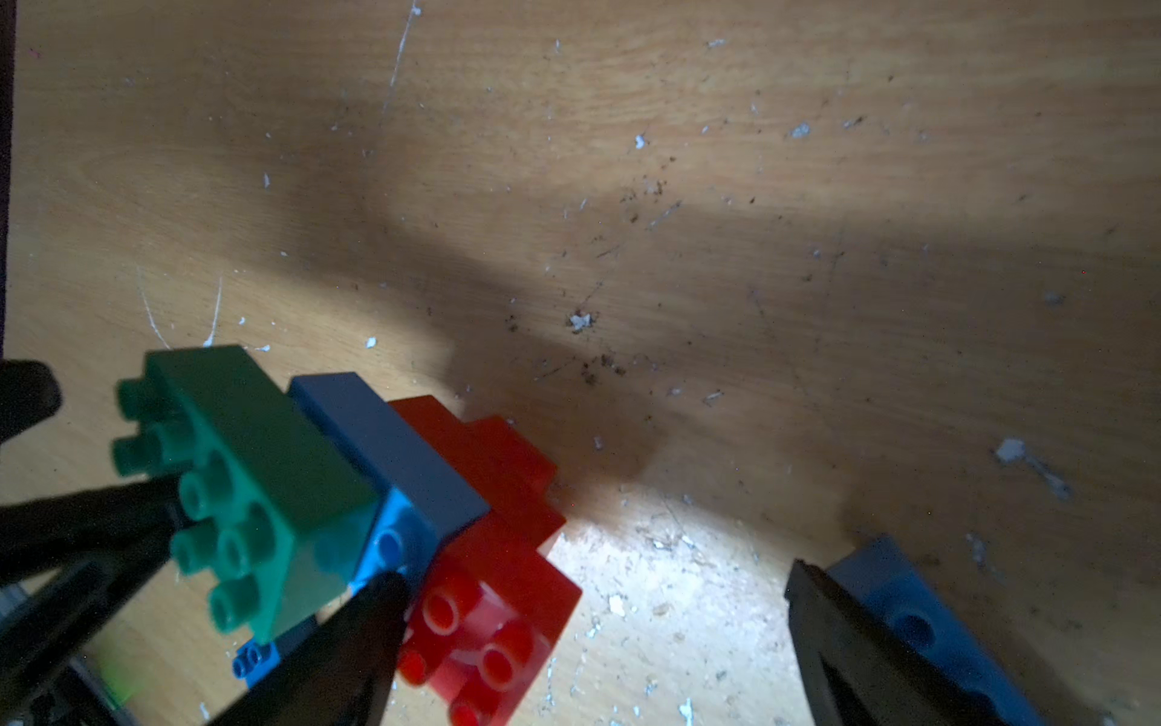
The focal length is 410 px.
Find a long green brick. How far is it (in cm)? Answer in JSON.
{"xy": [280, 505], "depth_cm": 7.7}
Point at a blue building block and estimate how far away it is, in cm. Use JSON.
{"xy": [872, 573], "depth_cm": 9.2}
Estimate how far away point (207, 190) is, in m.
0.224
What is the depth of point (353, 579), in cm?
9.0
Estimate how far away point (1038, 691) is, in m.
0.094
